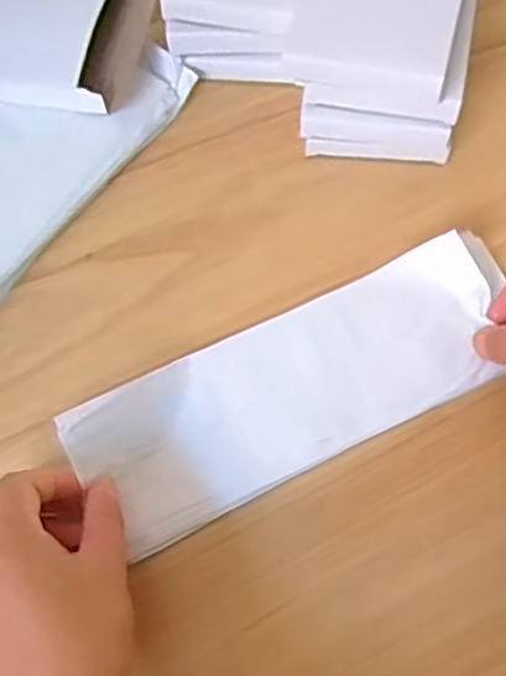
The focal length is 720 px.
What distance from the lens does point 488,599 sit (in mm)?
346

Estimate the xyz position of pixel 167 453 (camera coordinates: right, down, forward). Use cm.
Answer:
(-4.4, 6.0, 37.4)

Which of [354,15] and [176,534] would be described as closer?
[176,534]

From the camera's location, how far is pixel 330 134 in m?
0.428

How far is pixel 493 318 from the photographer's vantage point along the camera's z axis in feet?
1.286

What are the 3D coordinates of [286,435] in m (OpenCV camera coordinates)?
(0.018, 0.052, 0.382)

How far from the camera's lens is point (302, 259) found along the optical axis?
43.6 centimetres

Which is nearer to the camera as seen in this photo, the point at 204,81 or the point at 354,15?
the point at 354,15

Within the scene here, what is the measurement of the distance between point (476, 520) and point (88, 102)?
0.326 meters

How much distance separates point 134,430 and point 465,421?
17.4 centimetres

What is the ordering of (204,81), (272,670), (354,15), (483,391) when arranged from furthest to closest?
(204,81)
(354,15)
(483,391)
(272,670)

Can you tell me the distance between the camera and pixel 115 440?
0.370 meters

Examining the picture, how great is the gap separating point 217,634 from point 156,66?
0.339 metres

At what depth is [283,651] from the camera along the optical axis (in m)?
0.344

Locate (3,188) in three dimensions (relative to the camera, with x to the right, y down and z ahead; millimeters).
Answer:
(-148, -88, 442)

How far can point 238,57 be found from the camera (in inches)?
17.45

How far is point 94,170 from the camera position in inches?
17.67

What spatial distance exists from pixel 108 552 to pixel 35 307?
164 millimetres

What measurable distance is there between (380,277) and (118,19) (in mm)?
233

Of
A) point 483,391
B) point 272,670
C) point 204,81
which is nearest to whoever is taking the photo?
point 272,670

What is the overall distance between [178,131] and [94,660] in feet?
1.036

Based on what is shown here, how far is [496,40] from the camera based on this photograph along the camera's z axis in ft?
1.548

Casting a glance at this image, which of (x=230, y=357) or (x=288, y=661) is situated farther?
(x=230, y=357)
